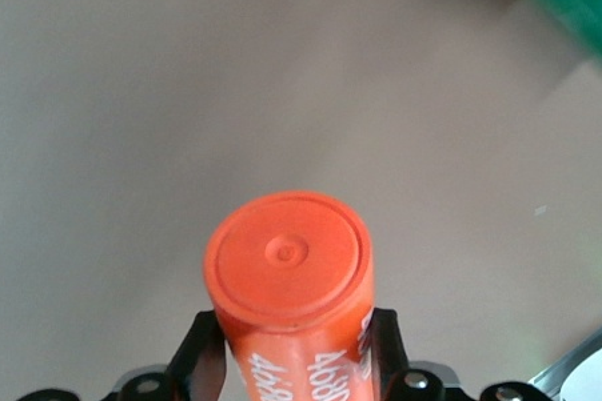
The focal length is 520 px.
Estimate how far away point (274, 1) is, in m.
0.26
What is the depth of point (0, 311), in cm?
33.3
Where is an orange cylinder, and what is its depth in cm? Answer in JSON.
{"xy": [292, 329], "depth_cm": 13.0}
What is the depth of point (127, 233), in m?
0.32
